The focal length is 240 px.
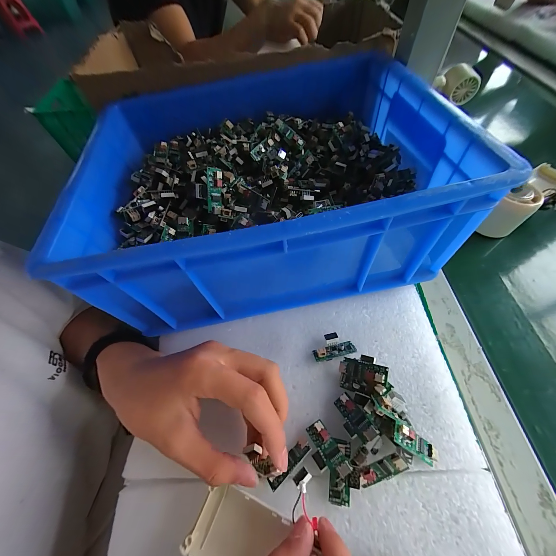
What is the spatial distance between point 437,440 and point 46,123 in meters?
2.25

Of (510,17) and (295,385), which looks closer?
(295,385)

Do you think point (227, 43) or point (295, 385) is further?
point (227, 43)

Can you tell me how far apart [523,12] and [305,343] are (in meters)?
1.11

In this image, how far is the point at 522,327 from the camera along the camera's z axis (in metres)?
0.26

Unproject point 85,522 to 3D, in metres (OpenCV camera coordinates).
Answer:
(-0.204, 0.259, 0.256)

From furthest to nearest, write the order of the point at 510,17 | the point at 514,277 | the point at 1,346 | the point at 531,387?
the point at 514,277 → the point at 510,17 → the point at 531,387 → the point at 1,346

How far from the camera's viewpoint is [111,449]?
296 mm

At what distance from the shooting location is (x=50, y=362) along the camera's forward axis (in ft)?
0.73

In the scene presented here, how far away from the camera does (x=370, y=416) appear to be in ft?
0.60

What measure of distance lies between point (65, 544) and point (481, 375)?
1.413 ft

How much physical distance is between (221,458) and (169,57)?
61.7cm

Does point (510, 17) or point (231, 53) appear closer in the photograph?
point (231, 53)

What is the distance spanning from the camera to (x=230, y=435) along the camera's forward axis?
0.18m

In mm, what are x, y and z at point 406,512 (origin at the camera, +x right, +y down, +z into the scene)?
(88, 160, 165)

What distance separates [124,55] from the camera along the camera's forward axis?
1.367ft

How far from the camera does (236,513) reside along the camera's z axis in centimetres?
16.7

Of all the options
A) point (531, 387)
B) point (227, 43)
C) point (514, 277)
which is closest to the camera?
point (531, 387)

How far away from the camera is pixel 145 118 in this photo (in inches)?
11.56

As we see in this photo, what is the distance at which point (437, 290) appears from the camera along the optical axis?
28.4 cm

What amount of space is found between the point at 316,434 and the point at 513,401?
0.20 metres

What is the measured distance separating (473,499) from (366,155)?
305 millimetres

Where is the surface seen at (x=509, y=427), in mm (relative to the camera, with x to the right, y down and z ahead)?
(203, 132, 212)
